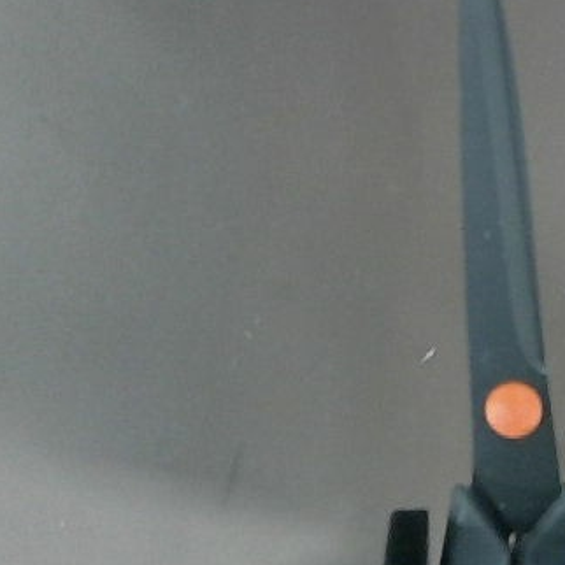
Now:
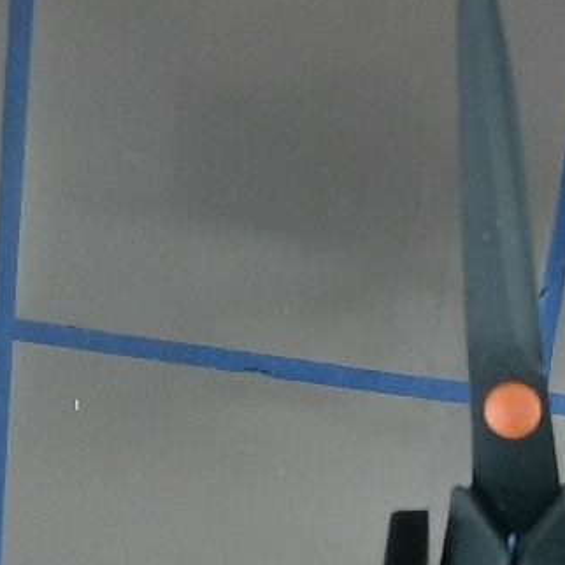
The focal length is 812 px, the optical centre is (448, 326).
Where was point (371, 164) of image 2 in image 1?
out of view
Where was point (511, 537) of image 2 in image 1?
moved
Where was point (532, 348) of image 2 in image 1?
moved
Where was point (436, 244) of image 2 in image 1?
out of view
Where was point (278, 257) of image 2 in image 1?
out of view
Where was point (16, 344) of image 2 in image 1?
out of view
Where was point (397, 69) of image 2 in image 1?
out of view
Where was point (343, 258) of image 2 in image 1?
out of view
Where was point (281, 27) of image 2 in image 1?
out of view
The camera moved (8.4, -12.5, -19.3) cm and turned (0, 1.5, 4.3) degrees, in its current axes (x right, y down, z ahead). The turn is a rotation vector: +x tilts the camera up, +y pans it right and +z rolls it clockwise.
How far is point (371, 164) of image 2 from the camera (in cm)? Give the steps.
Same point in image 1: out of view, so can't triangulate
Depth ~ 35.1 cm
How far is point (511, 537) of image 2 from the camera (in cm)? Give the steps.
Same point in image 1: it moved, so can't triangulate
Depth ~ 14.1 cm
